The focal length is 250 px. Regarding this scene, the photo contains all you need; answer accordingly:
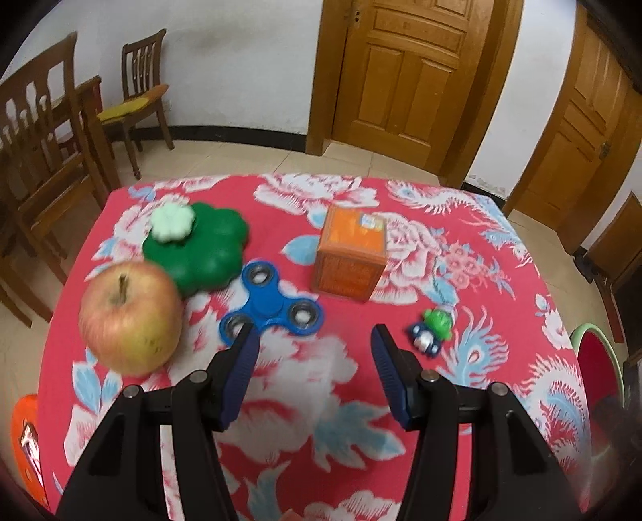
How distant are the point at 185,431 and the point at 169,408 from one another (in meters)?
0.02

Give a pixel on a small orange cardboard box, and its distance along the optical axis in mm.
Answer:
(351, 257), 148 mm

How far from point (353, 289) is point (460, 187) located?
4.832ft

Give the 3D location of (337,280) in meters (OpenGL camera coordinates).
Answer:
(0.013, -0.010, -0.167)

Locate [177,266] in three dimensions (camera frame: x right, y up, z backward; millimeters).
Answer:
(-101, -1, -158)

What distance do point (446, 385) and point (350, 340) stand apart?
0.10 m

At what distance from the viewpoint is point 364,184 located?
11.13 inches

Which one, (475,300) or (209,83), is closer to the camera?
(475,300)

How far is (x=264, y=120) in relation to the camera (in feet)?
4.27

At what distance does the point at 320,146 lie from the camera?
1375mm

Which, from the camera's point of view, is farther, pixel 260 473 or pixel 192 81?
pixel 192 81

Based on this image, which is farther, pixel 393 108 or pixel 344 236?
pixel 393 108

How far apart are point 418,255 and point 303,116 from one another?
133.2 centimetres

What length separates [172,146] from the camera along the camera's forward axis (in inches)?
54.50

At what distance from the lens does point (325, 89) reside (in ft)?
3.67

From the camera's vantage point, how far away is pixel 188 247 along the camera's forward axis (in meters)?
0.17

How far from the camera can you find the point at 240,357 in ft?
0.30

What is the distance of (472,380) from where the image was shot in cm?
14.7

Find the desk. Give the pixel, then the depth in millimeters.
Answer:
(502, 313), 186 millimeters

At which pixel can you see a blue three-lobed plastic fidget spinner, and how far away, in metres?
[272,303], 0.164 metres
